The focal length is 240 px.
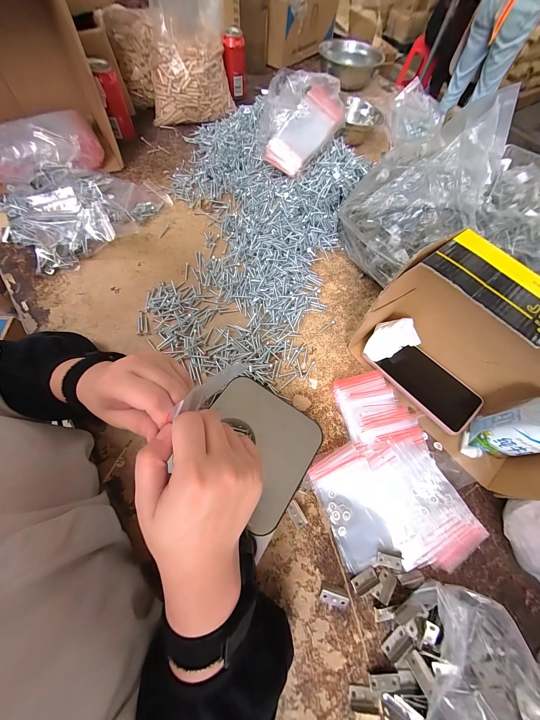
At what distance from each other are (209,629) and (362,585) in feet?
0.645

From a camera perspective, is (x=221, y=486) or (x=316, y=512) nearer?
(x=221, y=486)

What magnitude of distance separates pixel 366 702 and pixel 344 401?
0.293m

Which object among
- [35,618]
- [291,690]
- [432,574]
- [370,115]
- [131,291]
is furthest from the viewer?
[370,115]

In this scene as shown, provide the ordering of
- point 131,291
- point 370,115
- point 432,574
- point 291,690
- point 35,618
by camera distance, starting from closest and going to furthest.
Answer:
point 35,618, point 291,690, point 432,574, point 131,291, point 370,115

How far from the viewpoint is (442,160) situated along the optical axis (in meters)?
0.292

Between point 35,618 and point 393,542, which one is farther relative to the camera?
point 393,542

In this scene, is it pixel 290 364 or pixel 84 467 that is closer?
pixel 84 467

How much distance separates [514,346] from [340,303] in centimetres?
23.6

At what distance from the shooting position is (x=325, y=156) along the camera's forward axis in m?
0.480

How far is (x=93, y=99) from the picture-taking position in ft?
1.469

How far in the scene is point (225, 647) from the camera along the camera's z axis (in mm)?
155

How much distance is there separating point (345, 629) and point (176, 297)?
46.9 cm

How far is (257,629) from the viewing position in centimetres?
20.4

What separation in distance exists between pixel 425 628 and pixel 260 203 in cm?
64.5

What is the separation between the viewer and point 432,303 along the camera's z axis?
1.106ft

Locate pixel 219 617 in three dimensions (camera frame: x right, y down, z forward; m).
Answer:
(-0.034, 0.174, 0.164)

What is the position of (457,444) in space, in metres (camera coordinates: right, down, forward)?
(0.263, 0.118, 0.341)

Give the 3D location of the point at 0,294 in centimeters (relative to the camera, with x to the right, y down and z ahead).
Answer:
(-108.9, -26.4, 98.0)

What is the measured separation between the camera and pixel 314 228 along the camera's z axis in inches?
18.05

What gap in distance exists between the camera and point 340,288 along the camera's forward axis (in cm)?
44.9

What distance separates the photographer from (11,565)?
6.22 inches

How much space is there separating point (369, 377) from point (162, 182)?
1.895 feet
